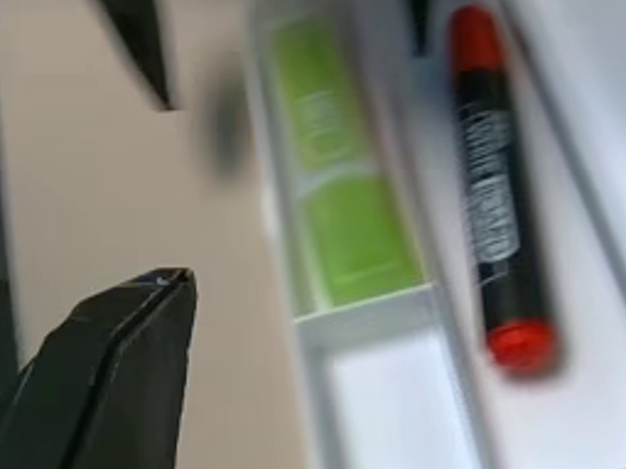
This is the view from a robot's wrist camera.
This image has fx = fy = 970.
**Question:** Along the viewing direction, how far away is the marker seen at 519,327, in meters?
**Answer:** Roughly 0.221 m

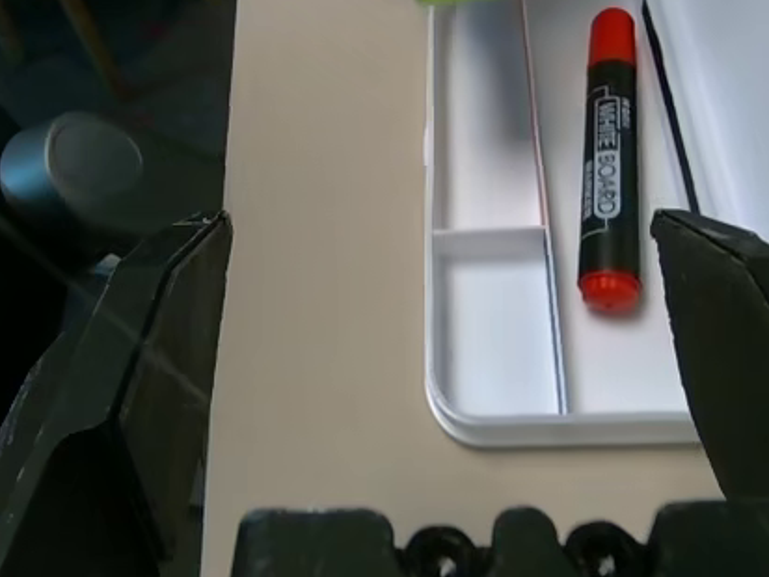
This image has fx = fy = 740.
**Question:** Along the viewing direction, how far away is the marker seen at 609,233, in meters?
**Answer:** Roughly 0.213 m

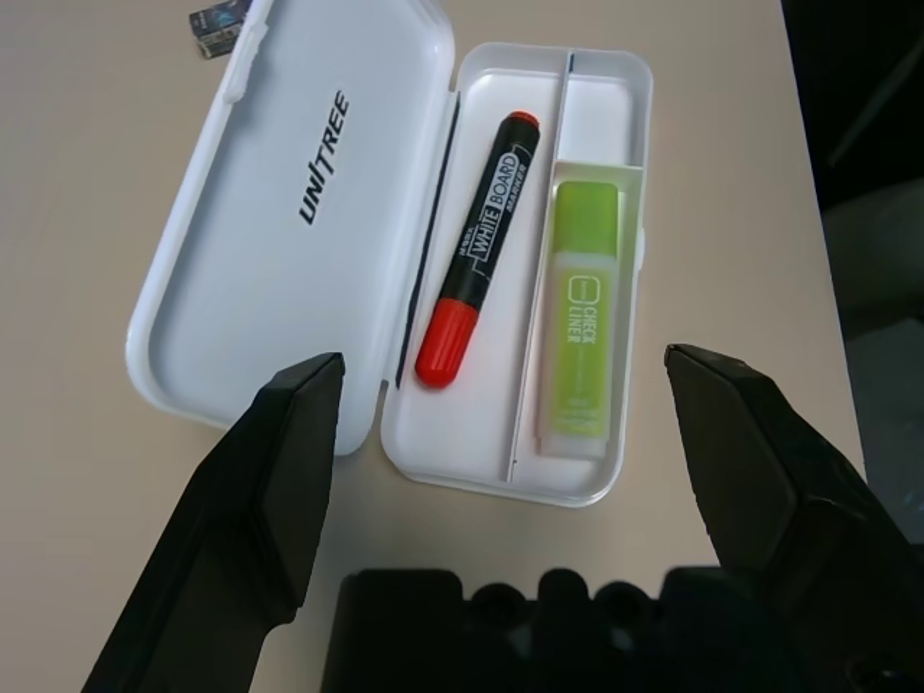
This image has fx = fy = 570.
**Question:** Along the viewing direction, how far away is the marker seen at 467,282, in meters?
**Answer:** Roughly 0.214 m

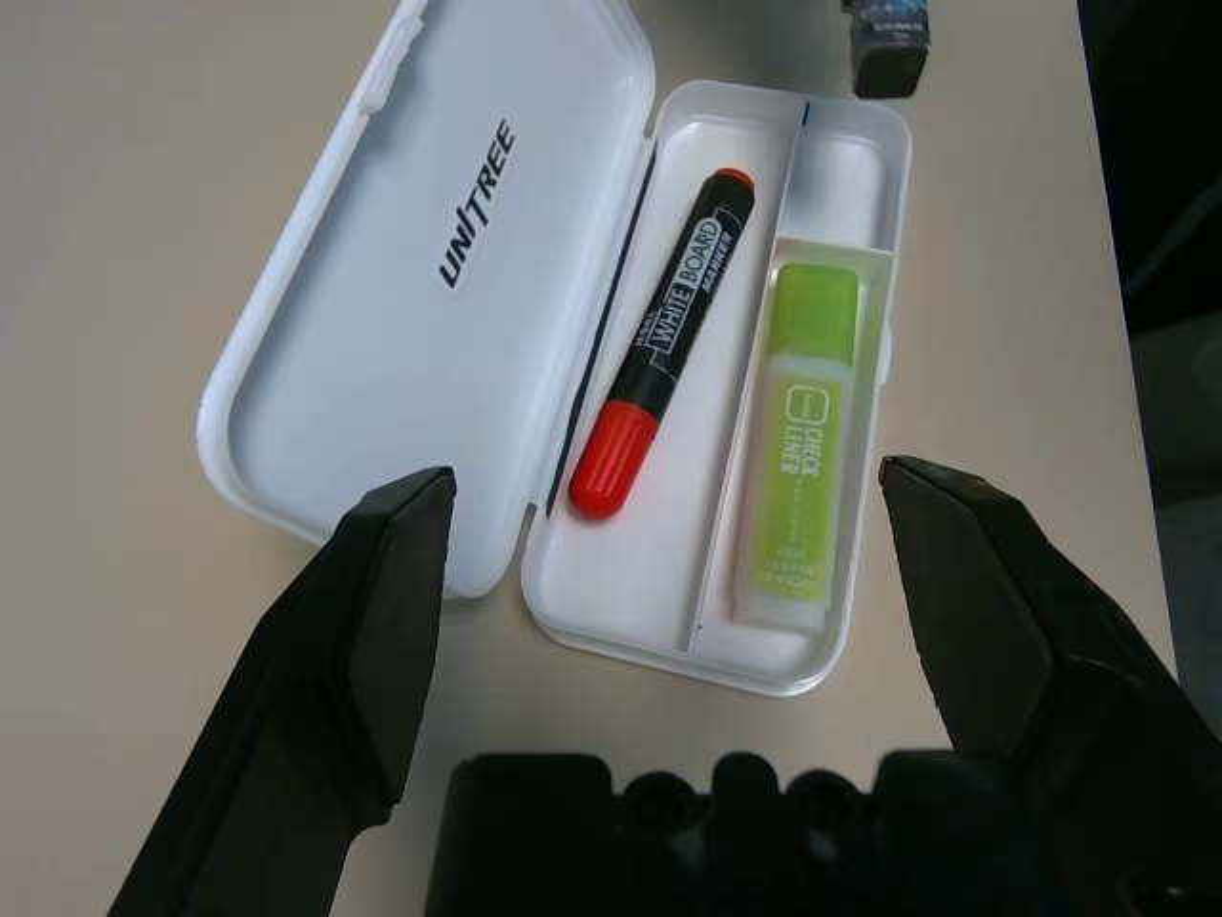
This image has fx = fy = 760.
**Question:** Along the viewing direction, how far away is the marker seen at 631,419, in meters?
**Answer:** Roughly 0.210 m

